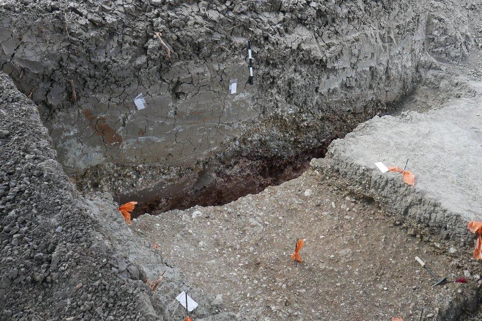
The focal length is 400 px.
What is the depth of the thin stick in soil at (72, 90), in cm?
415.6
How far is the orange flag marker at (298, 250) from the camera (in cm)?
357.0
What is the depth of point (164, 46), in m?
4.281
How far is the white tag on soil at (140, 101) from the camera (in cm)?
446.9
